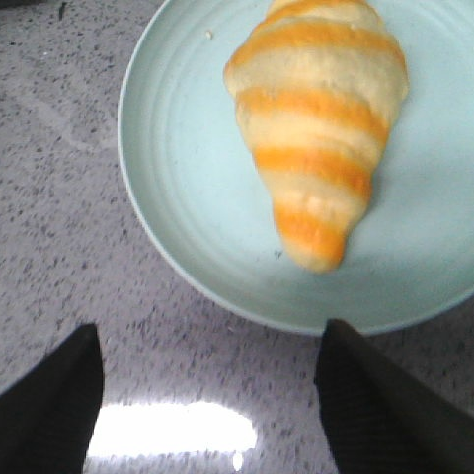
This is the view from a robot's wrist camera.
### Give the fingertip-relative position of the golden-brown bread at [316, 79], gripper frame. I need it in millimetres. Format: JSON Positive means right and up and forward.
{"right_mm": 44, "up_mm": 57, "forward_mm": 119}

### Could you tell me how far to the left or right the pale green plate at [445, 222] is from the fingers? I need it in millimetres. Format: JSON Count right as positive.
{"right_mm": 111}

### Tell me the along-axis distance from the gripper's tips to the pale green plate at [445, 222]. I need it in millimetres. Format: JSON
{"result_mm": 119}

